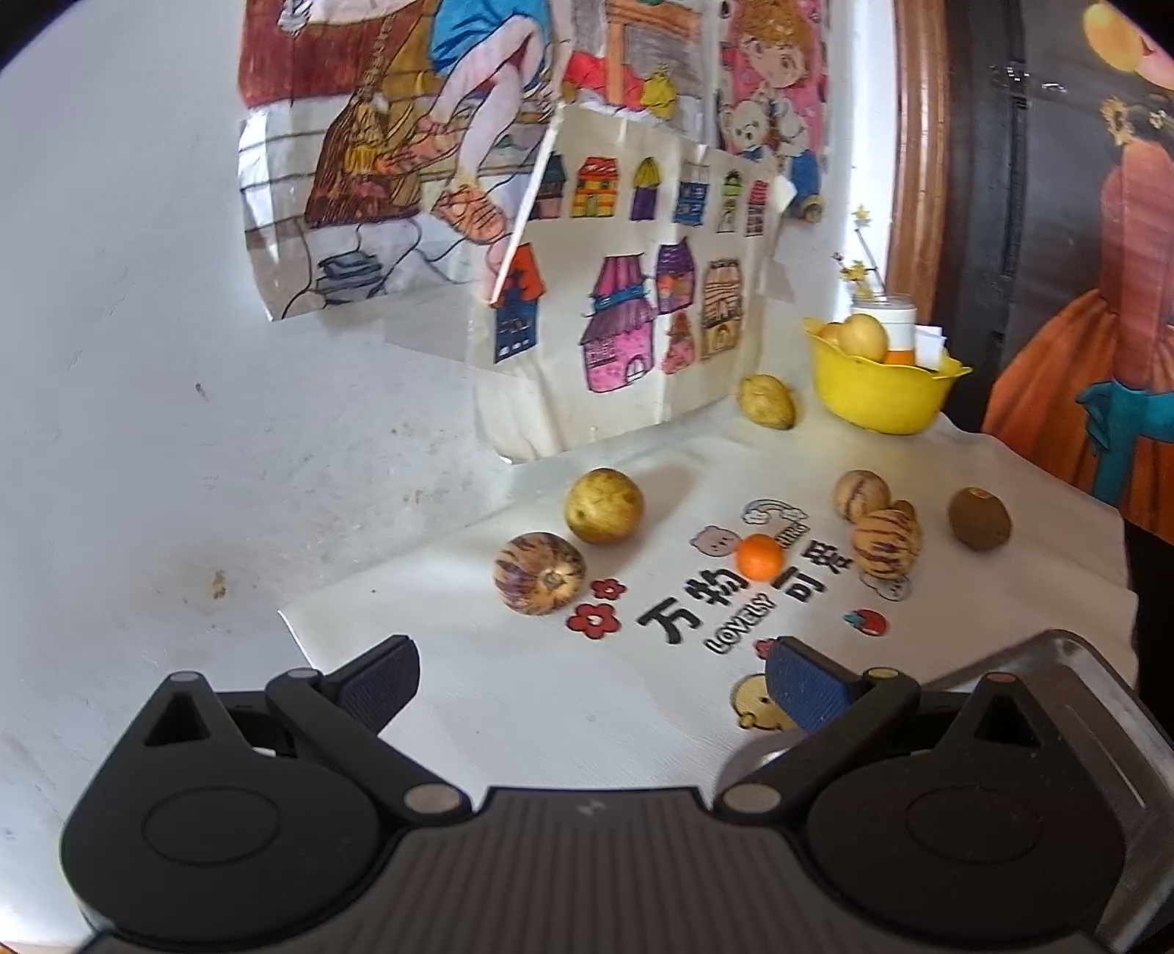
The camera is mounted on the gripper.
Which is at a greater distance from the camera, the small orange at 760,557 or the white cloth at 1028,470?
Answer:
The white cloth
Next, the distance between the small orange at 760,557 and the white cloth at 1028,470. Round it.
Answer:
Around 0.49 m
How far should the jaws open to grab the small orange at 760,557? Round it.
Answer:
Around 0.03 m
